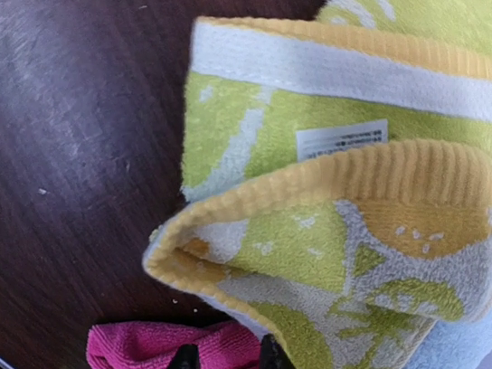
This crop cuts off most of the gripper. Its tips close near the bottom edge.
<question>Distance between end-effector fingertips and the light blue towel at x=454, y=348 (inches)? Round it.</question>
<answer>4</answer>
